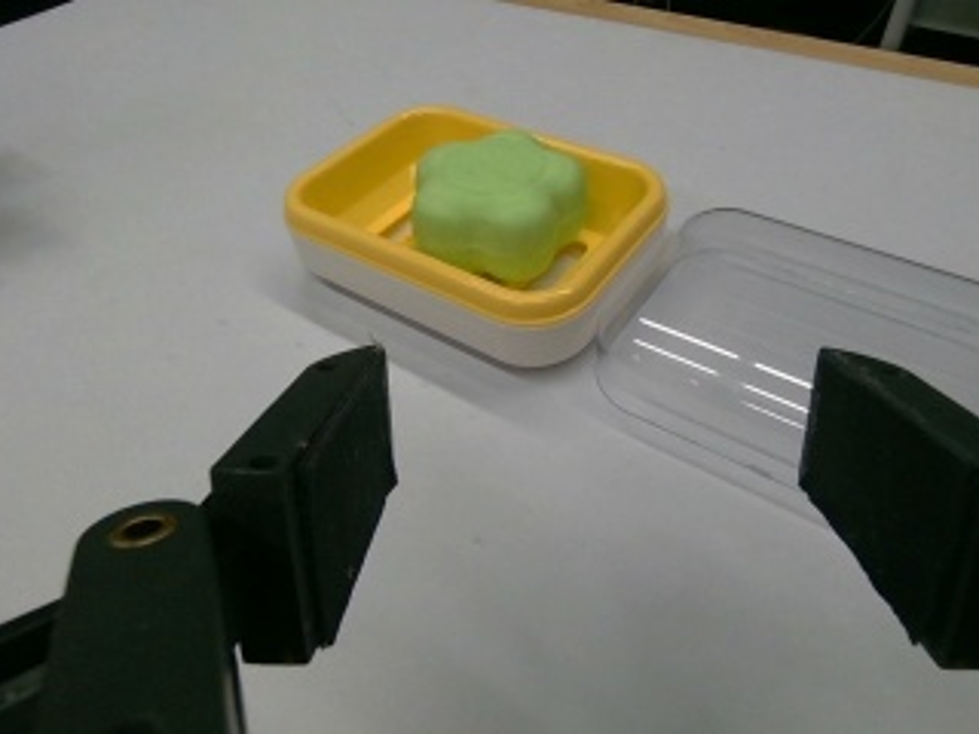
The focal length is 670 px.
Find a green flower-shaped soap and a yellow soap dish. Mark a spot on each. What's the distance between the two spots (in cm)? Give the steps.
Green flower-shaped soap: at (500, 206), depth: about 22.3 cm
Yellow soap dish: at (530, 325), depth: about 20.6 cm
Offset across the image: about 4.2 cm
Depth offset = 22.3 - 20.6 = 1.7 cm
Total distance = sqrt(offset across the image^2 + depth offset^2) = sqrt(4.2^2 + 1.7^2) = 4.5 cm
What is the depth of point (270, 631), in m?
0.07
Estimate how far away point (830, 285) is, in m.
0.25
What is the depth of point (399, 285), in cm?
22.6
